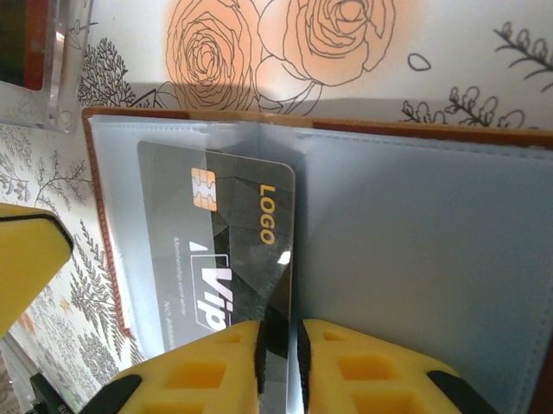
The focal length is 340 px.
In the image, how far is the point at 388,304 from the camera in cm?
7.0

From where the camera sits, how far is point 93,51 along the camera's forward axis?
0.133 m

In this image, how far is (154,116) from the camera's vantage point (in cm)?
11.1

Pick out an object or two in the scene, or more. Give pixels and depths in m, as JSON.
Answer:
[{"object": "dark card", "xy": [216, 250], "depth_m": 0.095}]

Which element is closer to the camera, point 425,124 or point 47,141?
point 425,124

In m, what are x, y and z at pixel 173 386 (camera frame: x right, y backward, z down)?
(-0.019, -0.061, 0.033)

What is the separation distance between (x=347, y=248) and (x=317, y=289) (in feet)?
0.048

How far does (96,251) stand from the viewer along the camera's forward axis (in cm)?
18.7

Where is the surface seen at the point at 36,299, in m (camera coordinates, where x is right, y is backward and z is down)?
(-0.223, -0.307, 0.086)

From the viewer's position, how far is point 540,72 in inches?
2.10

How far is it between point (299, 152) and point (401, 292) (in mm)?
35

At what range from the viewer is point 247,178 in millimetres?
80

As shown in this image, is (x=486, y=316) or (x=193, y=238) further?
(x=193, y=238)

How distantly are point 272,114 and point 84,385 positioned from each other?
311mm

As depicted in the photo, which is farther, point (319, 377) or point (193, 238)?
point (193, 238)

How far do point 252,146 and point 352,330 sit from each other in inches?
1.95

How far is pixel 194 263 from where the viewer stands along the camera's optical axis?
10.3cm

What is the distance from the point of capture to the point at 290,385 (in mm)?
93
